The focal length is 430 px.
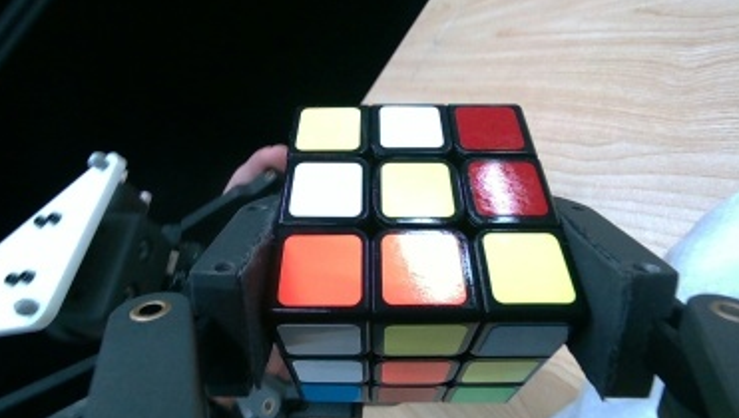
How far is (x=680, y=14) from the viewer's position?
23.5 cm

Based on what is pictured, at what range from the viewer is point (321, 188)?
0.093m

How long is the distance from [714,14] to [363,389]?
0.847 feet

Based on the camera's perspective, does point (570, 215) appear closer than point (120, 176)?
Yes

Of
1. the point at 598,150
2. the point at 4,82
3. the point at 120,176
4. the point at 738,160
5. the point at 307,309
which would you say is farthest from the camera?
the point at 4,82

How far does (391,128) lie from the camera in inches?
4.09

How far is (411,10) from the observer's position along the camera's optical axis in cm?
104.0

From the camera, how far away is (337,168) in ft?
0.316

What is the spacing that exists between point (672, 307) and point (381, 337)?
48mm

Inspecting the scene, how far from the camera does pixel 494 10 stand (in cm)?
38.1

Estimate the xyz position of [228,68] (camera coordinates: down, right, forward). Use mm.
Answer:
(-294, -296, 901)

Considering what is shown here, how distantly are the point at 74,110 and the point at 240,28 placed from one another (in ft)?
1.157

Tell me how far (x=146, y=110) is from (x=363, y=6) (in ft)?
1.731

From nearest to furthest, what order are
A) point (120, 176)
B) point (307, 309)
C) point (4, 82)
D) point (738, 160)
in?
1. point (307, 309)
2. point (120, 176)
3. point (738, 160)
4. point (4, 82)

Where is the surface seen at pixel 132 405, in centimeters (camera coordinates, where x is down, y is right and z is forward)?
(2.1, -2.6, 4.8)

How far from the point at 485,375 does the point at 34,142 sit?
3.139 feet

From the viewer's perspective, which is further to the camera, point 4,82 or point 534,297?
point 4,82

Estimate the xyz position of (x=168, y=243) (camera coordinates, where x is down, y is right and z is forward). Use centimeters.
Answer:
(1.4, -8.2, 17.7)

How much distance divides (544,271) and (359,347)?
0.125ft

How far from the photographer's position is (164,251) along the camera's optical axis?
175 mm

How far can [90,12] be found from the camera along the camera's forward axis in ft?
2.608

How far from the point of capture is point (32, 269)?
136 mm
